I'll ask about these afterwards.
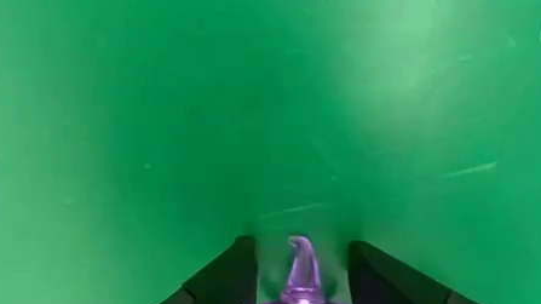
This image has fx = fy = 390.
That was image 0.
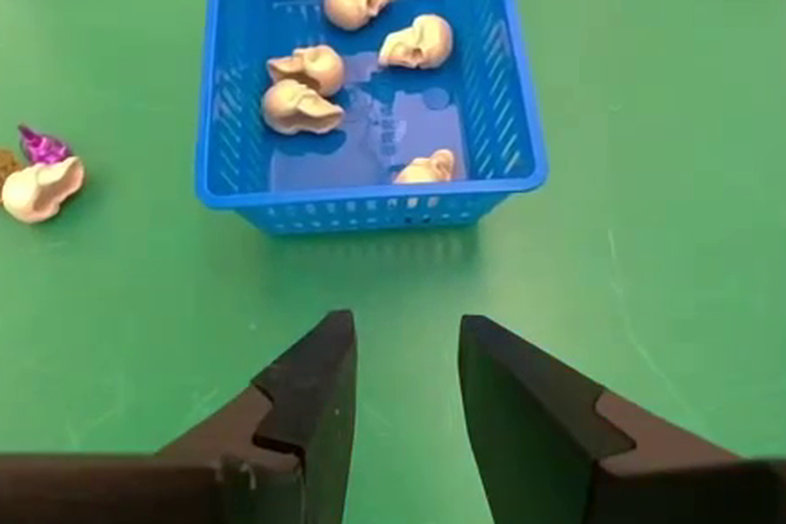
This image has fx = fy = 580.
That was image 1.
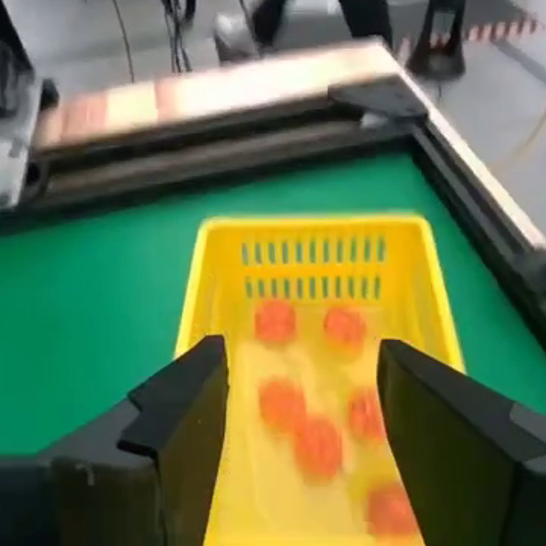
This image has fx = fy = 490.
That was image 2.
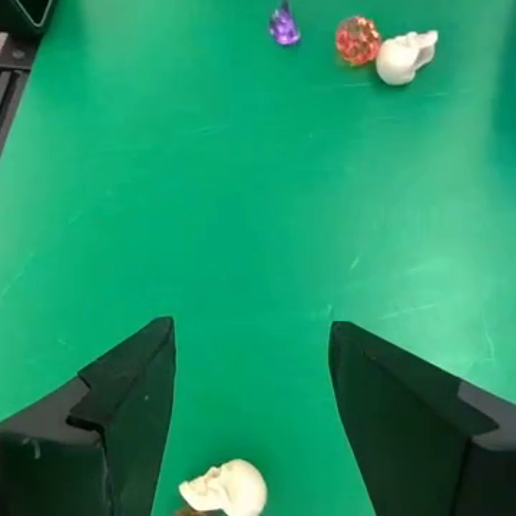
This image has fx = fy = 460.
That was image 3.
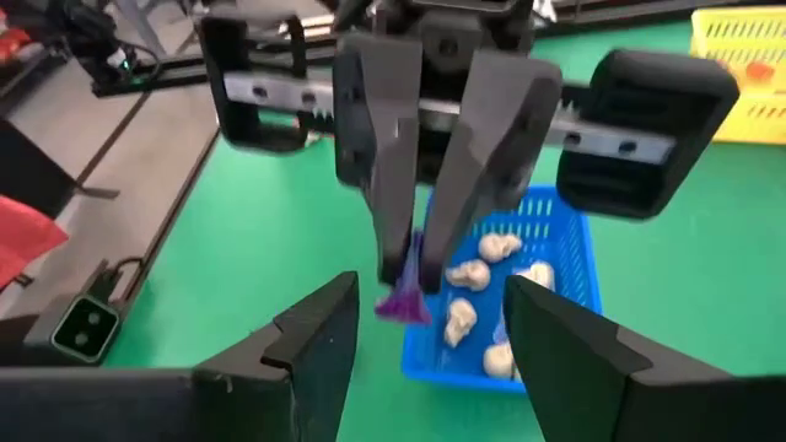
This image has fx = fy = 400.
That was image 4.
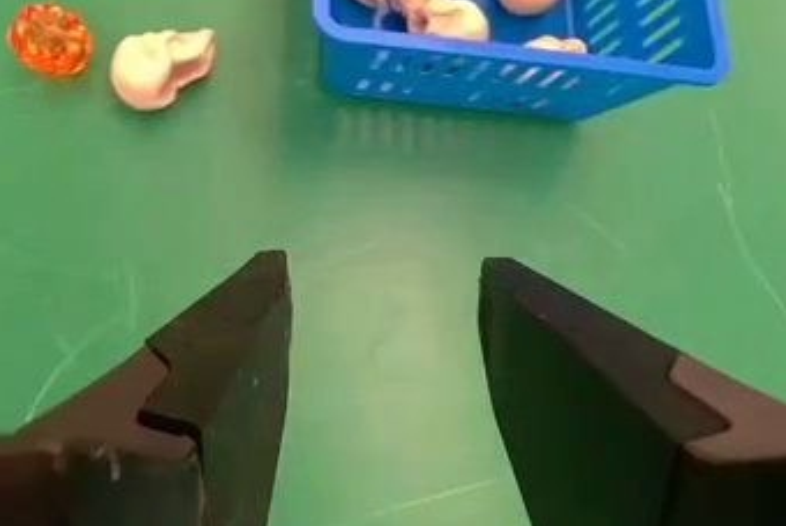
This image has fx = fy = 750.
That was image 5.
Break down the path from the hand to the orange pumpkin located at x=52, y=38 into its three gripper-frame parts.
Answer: 3.5 inches left, 0.4 inches up, 5.0 inches forward
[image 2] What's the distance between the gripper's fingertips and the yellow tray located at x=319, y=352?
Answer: around 6.0 inches
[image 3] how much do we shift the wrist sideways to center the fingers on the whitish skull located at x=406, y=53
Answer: 3.4 inches right
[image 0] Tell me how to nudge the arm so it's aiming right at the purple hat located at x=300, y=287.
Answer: 0.0 inches left, 0.2 inches down
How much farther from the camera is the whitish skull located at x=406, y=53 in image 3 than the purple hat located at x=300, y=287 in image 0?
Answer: 4.8 inches
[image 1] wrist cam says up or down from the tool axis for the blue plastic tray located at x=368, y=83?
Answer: up
